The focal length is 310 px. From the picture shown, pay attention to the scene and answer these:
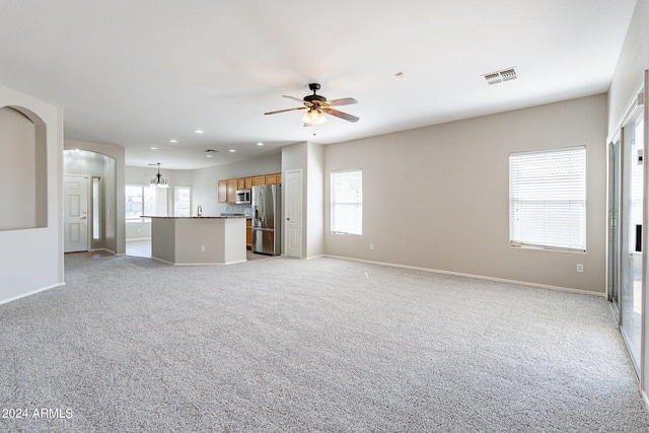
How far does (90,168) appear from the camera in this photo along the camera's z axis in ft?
28.4

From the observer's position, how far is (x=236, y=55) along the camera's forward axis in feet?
10.3

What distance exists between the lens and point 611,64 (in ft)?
11.0

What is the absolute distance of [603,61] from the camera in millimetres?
3293

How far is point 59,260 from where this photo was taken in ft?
15.6

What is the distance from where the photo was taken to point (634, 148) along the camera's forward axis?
9.13 ft

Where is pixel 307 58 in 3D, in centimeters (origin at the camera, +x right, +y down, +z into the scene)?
(-17, -161, 321)

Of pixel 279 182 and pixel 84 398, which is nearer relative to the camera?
pixel 84 398

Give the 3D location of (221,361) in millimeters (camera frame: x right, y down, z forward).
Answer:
(-801, 1129, 2451)

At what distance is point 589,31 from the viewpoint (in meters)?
2.76

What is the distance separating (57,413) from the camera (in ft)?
6.02

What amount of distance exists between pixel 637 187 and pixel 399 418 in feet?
8.78

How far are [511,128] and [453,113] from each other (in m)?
0.90

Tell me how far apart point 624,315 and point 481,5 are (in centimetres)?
314

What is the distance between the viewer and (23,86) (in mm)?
3893

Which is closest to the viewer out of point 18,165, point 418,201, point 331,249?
point 18,165

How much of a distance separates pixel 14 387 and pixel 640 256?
450cm

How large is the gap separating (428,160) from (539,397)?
443cm

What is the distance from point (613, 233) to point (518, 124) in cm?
198

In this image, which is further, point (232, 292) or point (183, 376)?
point (232, 292)

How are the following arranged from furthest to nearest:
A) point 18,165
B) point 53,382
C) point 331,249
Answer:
1. point 331,249
2. point 18,165
3. point 53,382

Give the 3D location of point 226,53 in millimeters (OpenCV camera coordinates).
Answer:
(-963, -1607, 3100)
